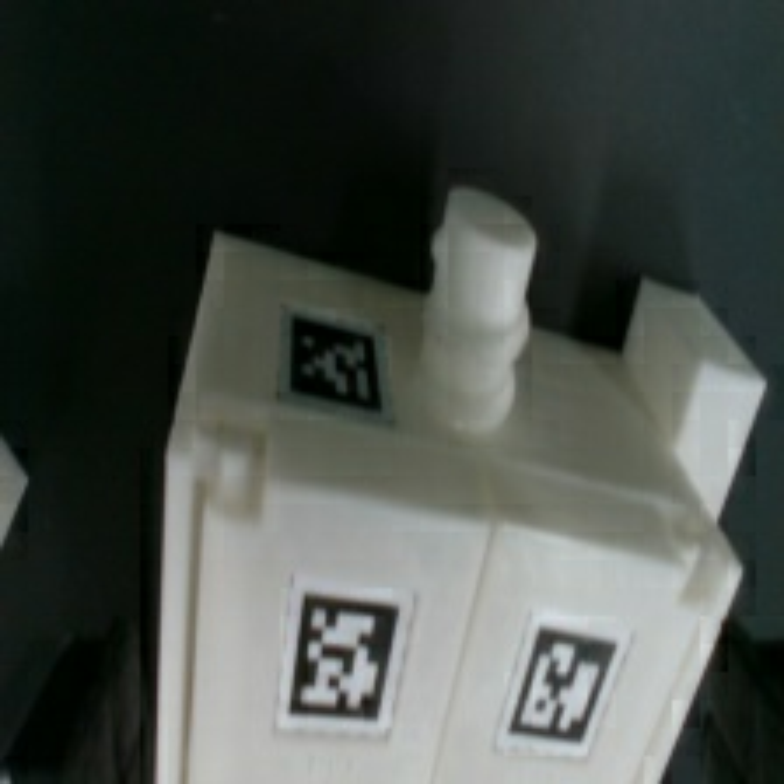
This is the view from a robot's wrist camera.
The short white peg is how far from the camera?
I'd estimate 0.118 m.
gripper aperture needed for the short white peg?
roughly 0.023 m
